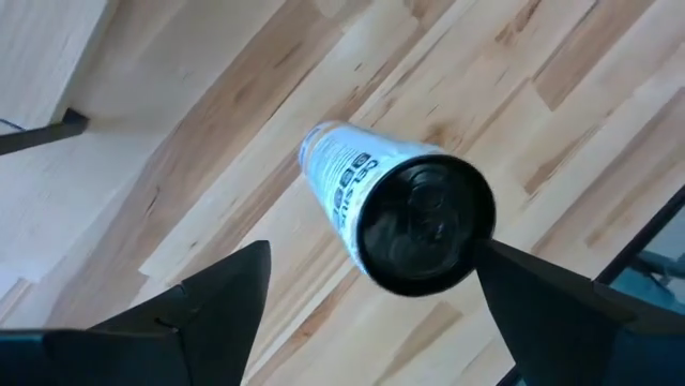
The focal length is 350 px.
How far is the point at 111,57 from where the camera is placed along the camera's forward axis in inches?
8.64

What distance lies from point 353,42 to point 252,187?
0.428 ft

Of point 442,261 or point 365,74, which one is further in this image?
point 365,74

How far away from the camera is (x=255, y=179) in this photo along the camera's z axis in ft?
0.85

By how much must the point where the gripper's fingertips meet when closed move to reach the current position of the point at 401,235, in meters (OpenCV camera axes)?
(0.010, -0.005, 0.015)

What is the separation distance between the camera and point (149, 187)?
0.800 ft

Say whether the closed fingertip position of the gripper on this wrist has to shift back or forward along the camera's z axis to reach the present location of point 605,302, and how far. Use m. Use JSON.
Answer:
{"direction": "back", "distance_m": 0.045}

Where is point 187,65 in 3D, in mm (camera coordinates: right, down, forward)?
(-105, -87, 231)

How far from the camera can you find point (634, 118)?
0.33m

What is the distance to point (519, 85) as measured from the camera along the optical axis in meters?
0.29

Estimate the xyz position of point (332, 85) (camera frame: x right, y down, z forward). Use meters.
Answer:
(-0.009, -0.082, 0.257)

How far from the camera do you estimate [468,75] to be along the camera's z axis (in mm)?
280

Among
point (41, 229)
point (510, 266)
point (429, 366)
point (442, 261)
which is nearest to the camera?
point (510, 266)

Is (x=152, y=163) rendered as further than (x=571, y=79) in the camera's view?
No

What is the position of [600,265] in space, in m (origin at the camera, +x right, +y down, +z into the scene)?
(0.276, 0.074, 0.370)

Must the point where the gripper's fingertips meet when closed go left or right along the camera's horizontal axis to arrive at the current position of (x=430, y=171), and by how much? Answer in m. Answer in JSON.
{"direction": "right", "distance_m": 0.020}

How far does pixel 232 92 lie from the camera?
9.52 inches

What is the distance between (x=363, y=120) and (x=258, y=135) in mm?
80

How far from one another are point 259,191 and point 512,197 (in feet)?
0.74

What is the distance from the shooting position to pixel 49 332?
3.6 centimetres

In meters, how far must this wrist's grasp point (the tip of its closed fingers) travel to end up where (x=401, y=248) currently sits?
0.02

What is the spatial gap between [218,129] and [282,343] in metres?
0.19

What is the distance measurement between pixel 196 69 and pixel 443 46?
0.18 meters

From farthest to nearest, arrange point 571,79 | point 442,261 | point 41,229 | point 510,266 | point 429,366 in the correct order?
point 429,366, point 571,79, point 41,229, point 442,261, point 510,266

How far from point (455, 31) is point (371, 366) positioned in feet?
0.99

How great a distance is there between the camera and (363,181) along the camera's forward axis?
0.12 metres

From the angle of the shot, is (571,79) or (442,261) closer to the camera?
(442,261)
